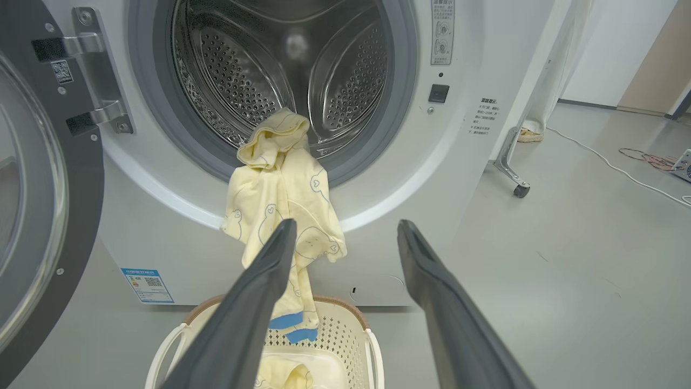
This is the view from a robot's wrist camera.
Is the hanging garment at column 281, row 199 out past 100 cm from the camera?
No.
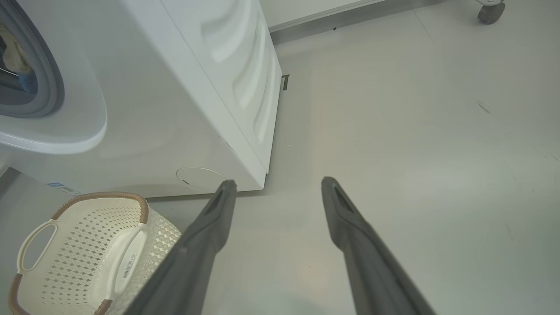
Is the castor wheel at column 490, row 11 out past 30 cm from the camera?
Yes.
